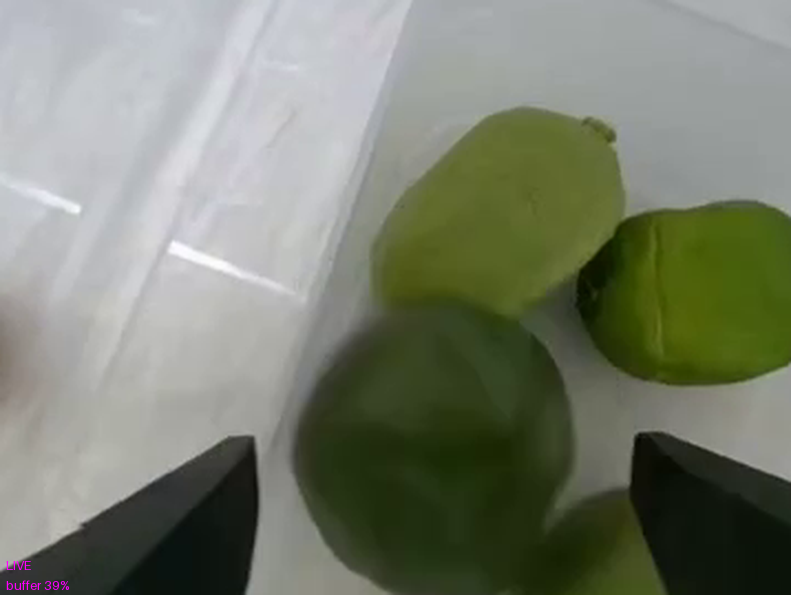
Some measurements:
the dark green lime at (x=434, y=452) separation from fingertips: 1.0 centimeters.
